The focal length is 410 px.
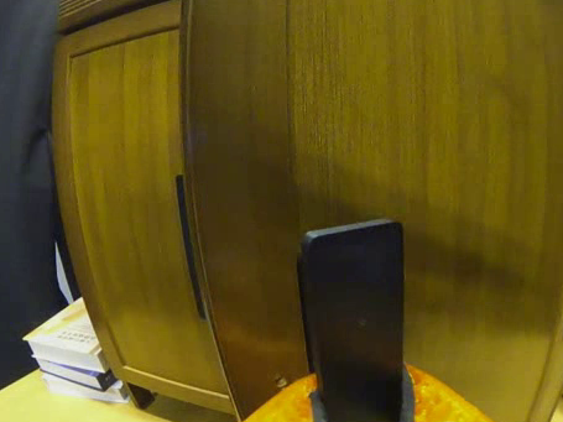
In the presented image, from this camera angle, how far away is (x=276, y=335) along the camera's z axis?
6.83 inches

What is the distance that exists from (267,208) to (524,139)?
169 mm

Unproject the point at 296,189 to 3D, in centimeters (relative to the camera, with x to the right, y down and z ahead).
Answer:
(0.6, -1.0, 17.0)

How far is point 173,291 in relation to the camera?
408 mm

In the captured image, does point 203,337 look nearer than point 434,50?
No

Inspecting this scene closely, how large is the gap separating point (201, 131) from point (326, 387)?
0.117m

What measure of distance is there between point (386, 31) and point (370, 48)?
1.5 cm

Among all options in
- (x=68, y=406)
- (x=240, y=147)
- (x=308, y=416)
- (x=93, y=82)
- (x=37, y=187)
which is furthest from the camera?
(x=37, y=187)

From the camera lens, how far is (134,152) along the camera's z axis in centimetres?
38.5

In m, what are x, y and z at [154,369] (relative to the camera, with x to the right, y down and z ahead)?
(-0.179, 0.234, 0.475)

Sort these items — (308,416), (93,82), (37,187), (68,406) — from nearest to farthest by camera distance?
(308,416) → (93,82) → (68,406) → (37,187)

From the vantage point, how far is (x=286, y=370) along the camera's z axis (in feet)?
0.581

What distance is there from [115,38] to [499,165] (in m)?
0.393

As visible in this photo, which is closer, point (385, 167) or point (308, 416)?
point (308, 416)

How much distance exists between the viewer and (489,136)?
203 millimetres

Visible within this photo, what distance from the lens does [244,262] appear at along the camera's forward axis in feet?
0.543

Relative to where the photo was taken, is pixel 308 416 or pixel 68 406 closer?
pixel 308 416

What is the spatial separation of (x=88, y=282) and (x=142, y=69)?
301mm

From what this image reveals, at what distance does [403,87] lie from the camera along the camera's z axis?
0.593 feet

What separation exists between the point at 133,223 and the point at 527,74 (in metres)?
0.391

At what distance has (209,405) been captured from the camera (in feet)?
1.441

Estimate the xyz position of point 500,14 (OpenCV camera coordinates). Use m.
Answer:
(0.125, -0.137, 0.186)

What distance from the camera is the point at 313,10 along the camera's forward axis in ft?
0.510
